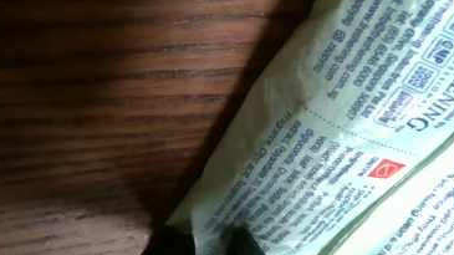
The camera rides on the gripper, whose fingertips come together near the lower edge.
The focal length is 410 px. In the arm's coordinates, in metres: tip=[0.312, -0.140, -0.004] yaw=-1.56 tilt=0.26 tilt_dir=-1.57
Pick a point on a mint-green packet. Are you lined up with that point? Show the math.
Mint-green packet: at (404, 166)
Where the gripper would land: (199, 243)
Gap right in the image ≈ 0.049 m
Gap up in the image ≈ 0.016 m
Image right, in the arm's axes = (cos(yaw), sin(yaw)) = (cos(-1.56), sin(-1.56)) = (0.011, -1.000)
Image up, in the arm's axes = (-sin(yaw), cos(yaw)) = (1.000, 0.011)
Move = gap right × image right + gap up × image up = 0.049 × (0.011, -1.000) + 0.016 × (1.000, 0.011) = (0.017, -0.049) m
Target = tip + move = (0.312, -0.140) + (0.017, -0.049) = (0.329, -0.189) m
Length of the move = √(0.017² + (-0.049)²) = 0.052 m
Lined up (within 0.02 m)? 0.052 ≥ 0.02, so no
